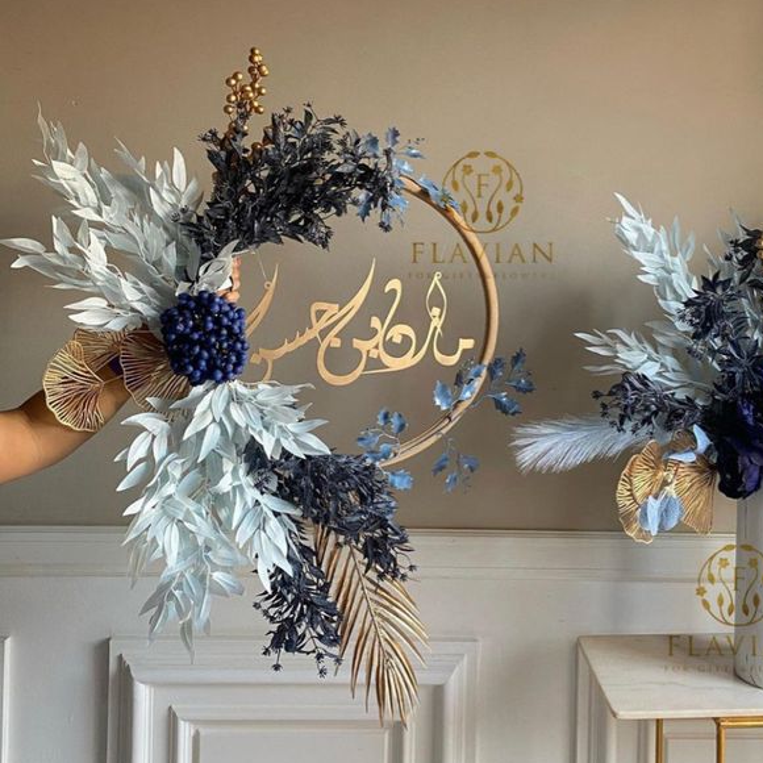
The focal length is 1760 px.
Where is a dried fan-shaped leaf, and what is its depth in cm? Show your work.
Position in the image: (375, 628)
Endpoints: (325, 530), (405, 722)
Size in the image = √((405 - 325)² + (722 - 530)²) = 208 px
True size ≈ 22.8 cm
Distance = focal length × true size / size in the image = 1760 × 22.8 / 208 = 192.9 cm
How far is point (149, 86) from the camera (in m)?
2.218
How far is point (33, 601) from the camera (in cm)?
220.4
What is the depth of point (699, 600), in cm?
223.5
